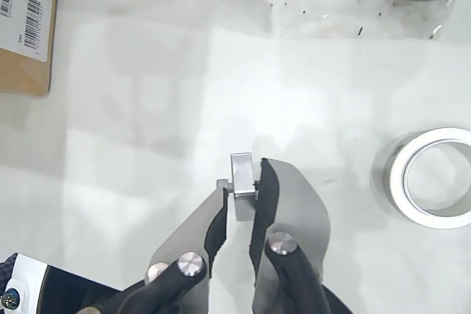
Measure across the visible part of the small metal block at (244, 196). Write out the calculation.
Physical size: about 3.2 cm
Edge pixels: (239, 153), (247, 220)
Size in the image = sqrt((247 - 239)^2 + (220 - 153)^2) = 67 px
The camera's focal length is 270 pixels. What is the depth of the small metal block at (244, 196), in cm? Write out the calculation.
Depth = focal length * physical size / size in the image = 270 * 3.2 / 67 = 12.9 cm
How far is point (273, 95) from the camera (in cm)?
15.8
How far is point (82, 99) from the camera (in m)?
0.199
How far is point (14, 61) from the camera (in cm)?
17.5
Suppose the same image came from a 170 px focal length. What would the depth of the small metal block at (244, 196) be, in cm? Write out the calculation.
Depth = focal length * physical size / size in the image = 170 * 3.2 / 67 = 8.1 cm
